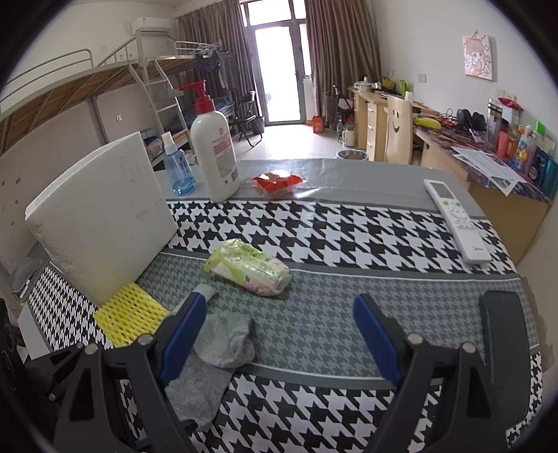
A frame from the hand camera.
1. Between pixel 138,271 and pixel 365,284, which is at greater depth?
pixel 138,271
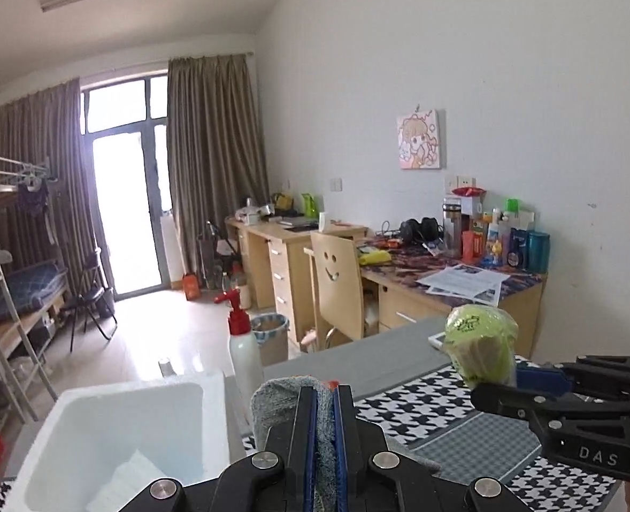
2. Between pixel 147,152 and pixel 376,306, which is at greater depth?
pixel 147,152
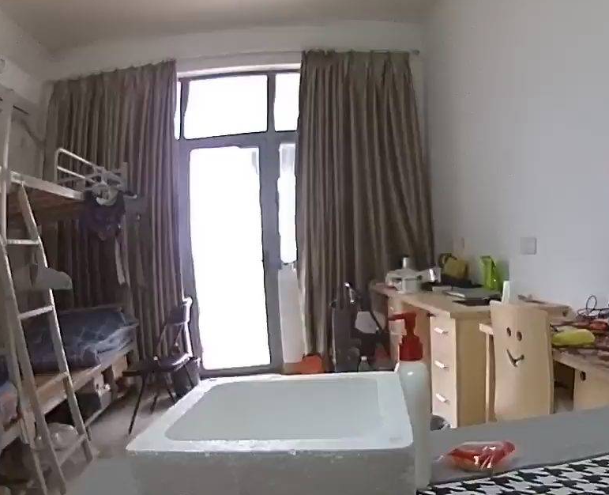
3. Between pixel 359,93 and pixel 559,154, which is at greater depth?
pixel 359,93
